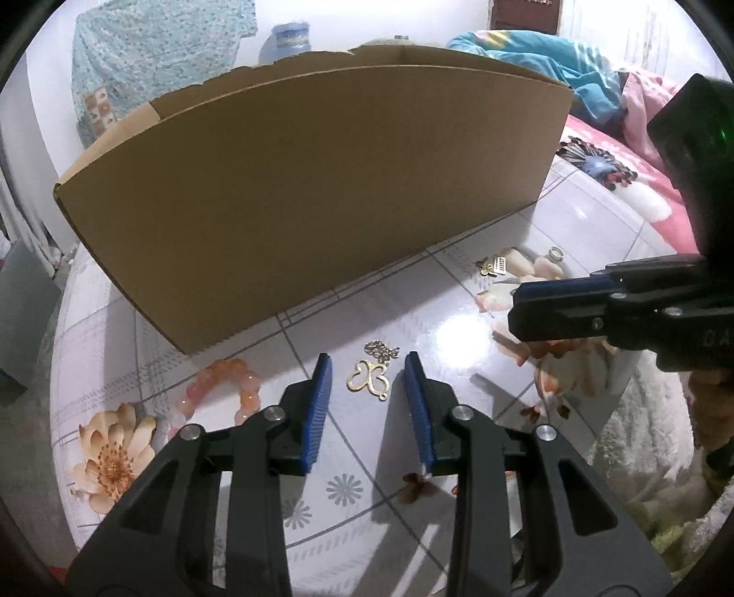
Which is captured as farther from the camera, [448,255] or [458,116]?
[448,255]

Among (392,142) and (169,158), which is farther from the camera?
(392,142)

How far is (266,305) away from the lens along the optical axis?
13.8 cm

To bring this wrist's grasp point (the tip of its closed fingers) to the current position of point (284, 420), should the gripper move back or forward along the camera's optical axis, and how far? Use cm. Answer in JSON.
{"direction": "back", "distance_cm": 5.5}

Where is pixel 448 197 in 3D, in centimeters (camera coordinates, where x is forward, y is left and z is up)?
(14.9, -4.5, 5.4)

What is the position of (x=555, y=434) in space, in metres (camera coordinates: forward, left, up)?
(0.061, -0.054, -0.041)

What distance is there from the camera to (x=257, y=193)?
3.56 inches

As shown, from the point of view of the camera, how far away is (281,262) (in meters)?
0.122

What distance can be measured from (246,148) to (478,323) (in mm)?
135

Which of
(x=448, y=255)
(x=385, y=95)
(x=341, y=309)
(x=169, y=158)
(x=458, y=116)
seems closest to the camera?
(x=169, y=158)

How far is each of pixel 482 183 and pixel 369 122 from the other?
0.094 meters

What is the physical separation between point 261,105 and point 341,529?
156 millimetres

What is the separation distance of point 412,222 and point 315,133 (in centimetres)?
7.9

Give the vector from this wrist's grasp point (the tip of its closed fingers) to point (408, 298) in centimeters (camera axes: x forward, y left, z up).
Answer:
(2.4, -2.2, 3.1)

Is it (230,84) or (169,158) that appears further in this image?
(230,84)

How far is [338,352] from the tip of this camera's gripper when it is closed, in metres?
0.017

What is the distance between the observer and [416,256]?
173 millimetres

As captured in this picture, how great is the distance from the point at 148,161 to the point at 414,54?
1.045 feet

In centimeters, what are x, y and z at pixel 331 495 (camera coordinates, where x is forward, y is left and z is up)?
(9.4, 1.6, -8.4)

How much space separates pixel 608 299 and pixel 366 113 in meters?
0.113

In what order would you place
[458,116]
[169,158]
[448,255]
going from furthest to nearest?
[448,255], [458,116], [169,158]

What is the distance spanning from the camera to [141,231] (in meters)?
0.073

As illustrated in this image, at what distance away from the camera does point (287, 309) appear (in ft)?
0.491

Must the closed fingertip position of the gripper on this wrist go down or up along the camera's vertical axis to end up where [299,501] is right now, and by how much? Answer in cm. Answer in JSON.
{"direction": "down", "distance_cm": 5.3}

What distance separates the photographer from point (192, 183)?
0.074 metres

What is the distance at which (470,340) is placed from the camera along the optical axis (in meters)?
0.138

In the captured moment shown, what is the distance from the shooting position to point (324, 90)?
7.3 centimetres
